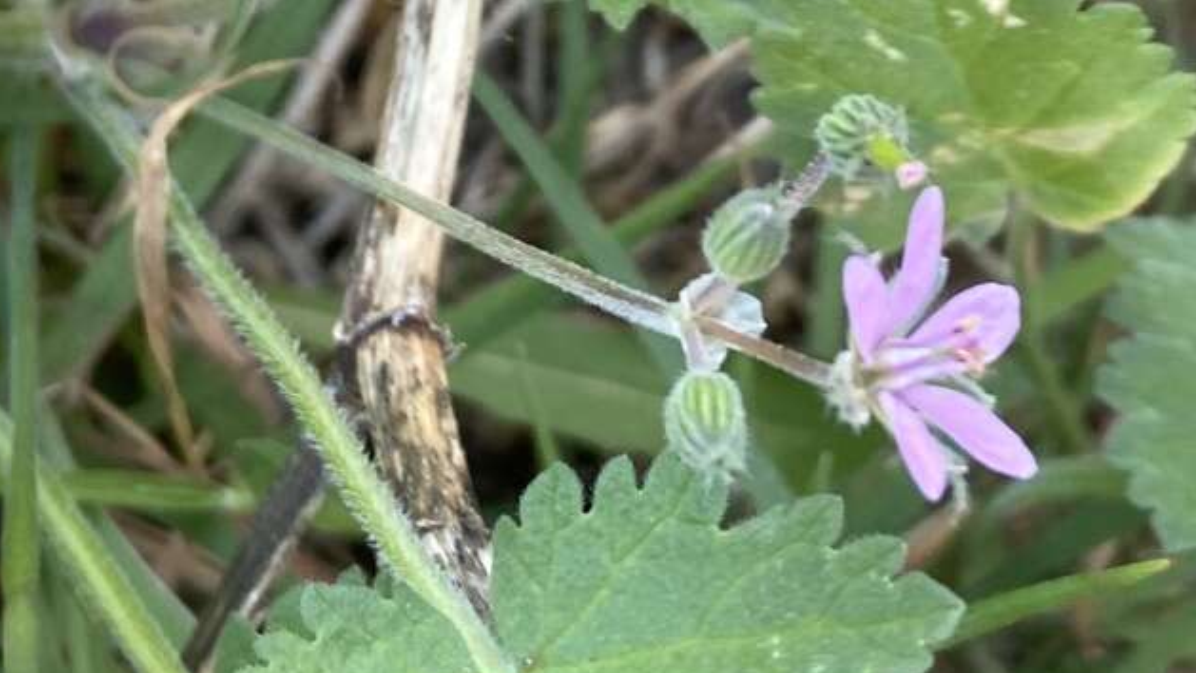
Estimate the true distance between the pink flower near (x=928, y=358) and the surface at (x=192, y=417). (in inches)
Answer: 2.2 inches
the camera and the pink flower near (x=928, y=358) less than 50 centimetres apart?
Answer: yes
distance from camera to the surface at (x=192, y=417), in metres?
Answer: 0.228 metres
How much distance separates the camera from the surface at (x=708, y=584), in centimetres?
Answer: 18.1 centimetres
